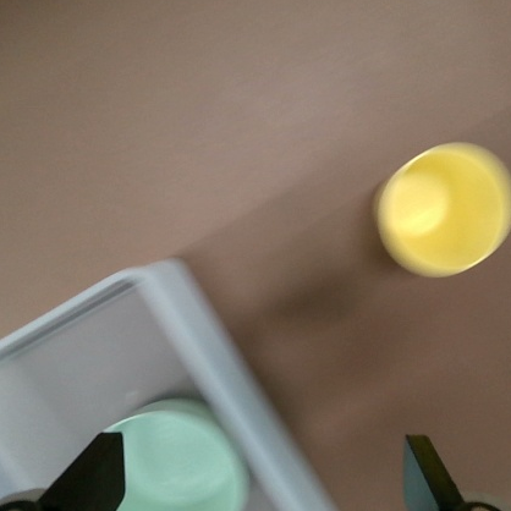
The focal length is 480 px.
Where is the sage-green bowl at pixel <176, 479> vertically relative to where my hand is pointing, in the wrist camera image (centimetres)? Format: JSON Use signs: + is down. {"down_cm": 14.5}
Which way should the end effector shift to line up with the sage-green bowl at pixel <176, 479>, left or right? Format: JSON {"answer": "left"}
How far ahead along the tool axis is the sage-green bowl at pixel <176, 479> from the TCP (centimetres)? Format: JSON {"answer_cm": 23.0}
